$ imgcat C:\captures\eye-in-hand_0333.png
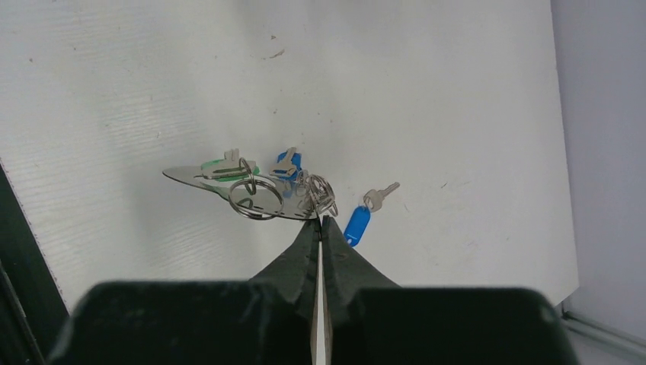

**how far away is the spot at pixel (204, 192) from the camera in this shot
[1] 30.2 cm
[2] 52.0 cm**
1

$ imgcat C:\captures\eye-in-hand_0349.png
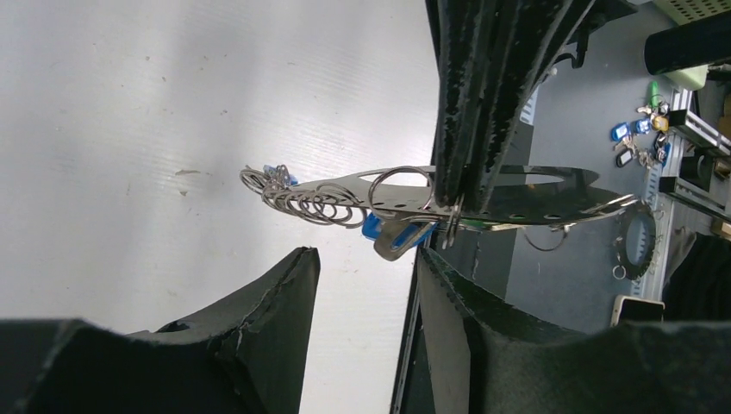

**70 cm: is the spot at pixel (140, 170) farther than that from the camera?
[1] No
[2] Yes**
1

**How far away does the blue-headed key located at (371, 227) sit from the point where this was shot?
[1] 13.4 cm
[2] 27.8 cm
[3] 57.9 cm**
1

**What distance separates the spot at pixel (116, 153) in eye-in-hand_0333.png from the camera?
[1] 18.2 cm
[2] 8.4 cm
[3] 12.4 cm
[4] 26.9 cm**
4

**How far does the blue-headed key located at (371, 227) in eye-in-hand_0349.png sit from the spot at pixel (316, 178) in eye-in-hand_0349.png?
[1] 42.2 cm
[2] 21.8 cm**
2

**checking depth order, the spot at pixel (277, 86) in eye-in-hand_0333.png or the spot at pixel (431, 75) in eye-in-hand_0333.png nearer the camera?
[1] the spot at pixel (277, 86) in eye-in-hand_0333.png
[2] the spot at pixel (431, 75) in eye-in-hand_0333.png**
1

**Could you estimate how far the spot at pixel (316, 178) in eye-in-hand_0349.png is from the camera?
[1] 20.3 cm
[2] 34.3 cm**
2

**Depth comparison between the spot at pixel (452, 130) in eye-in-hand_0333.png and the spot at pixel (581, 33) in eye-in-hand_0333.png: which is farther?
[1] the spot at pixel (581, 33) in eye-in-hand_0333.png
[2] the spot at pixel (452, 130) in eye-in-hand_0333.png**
1

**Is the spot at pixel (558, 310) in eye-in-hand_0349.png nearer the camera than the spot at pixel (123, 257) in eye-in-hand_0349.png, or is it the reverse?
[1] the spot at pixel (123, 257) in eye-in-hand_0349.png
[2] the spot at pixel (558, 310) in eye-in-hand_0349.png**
1

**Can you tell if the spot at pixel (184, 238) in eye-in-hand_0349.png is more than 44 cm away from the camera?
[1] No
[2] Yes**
1

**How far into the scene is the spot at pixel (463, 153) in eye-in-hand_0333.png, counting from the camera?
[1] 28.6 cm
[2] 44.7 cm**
2

